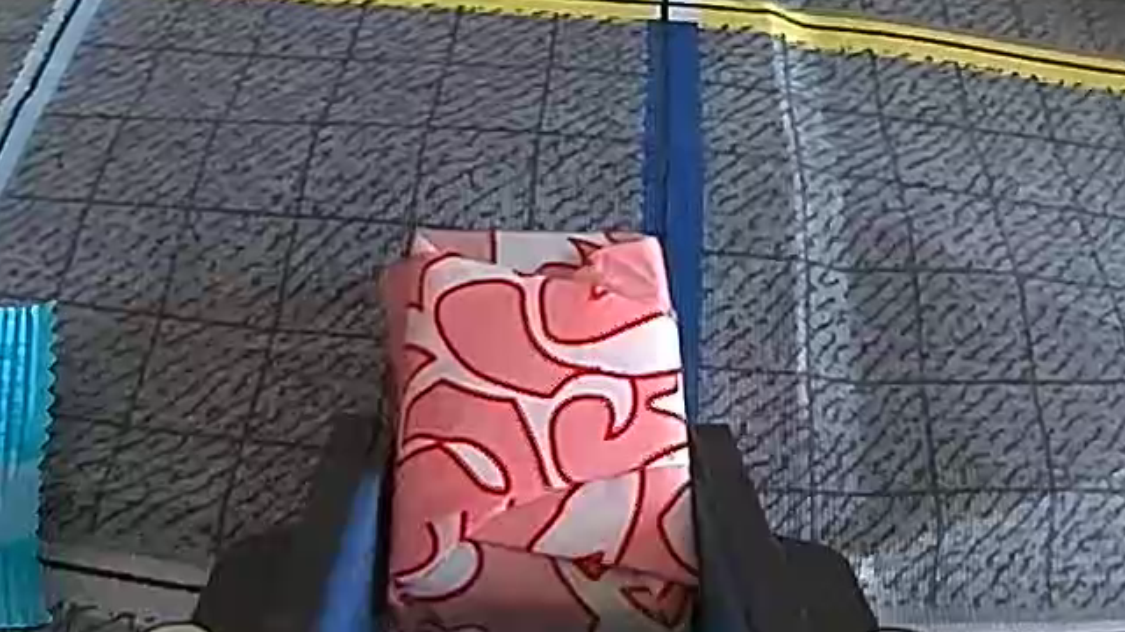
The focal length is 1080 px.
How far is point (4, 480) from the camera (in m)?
0.114
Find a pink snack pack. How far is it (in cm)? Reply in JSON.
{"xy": [539, 413], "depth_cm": 10.9}
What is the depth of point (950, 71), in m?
0.177
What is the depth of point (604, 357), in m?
0.113
